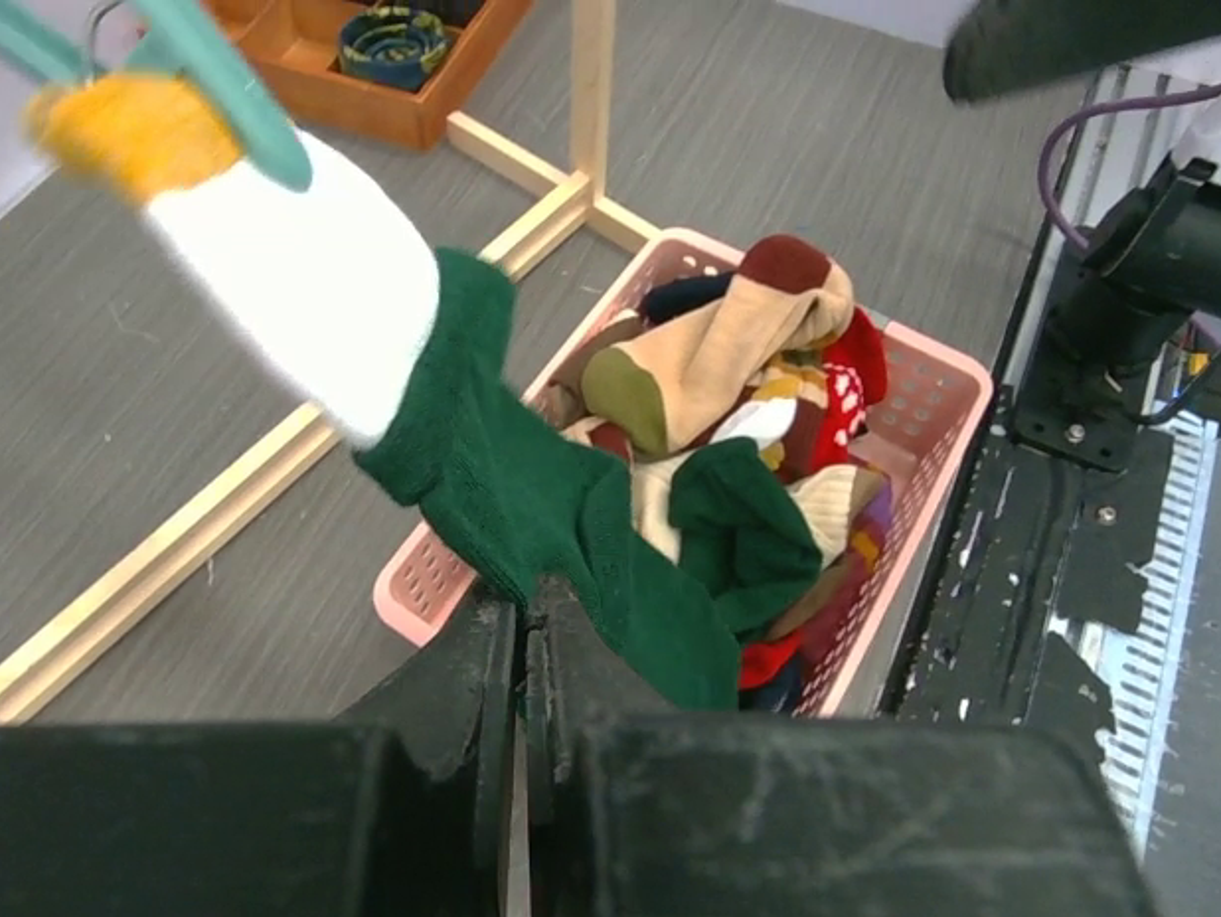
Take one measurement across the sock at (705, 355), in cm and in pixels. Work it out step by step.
Real size ≈ 14.3 cm
Endpoints: (611, 420), (836, 266)
Size in pixels = sqrt((836 - 611)^2 + (420 - 266)^2) = 273 px
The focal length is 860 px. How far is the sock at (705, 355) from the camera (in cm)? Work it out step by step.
Depth = focal length * real size / size in pixels = 860 * 14.3 / 273 = 45.0 cm
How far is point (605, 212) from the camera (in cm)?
60.8
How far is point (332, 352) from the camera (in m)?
0.10
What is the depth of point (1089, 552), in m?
0.49
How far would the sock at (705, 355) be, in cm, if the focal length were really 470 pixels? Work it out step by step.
Depth = focal length * real size / size in pixels = 470 * 14.3 / 273 = 24.6 cm
